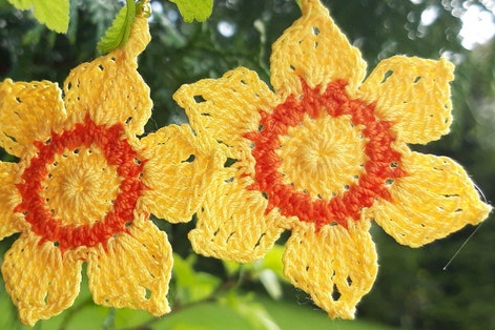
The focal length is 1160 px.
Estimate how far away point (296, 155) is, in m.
0.245
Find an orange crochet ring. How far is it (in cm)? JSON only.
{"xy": [355, 188], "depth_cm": 24.5}
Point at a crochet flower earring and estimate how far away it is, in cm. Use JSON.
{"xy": [329, 159], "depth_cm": 24.5}
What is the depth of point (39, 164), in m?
0.252
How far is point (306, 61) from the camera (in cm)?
24.3
